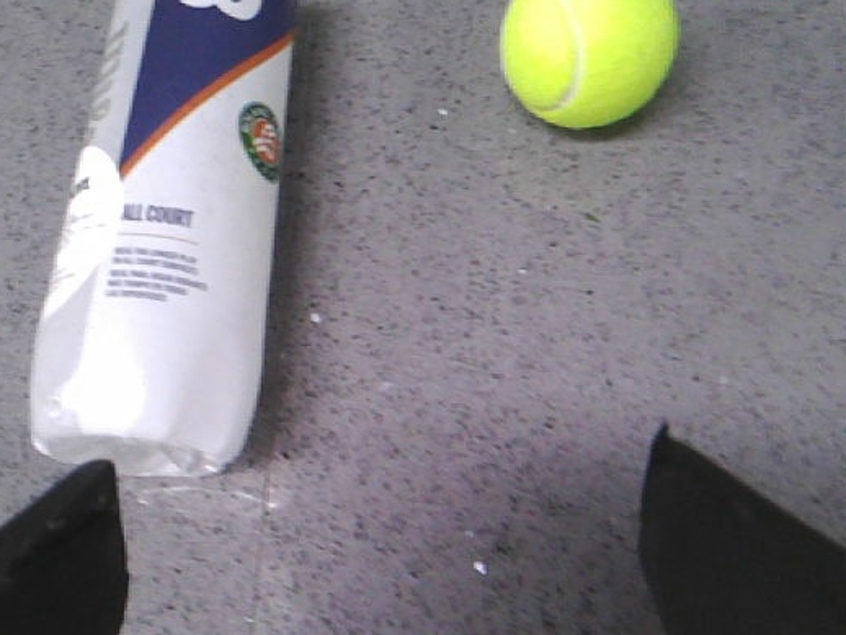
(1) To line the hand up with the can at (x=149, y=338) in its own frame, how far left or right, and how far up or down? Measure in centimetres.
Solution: left: 7.1 and down: 3.0
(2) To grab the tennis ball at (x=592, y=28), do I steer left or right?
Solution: right
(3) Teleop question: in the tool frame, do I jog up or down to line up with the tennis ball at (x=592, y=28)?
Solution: up
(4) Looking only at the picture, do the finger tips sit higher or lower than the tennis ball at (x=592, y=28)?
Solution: lower
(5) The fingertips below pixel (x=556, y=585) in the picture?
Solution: no
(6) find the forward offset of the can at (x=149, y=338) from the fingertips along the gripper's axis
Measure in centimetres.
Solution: 12.7
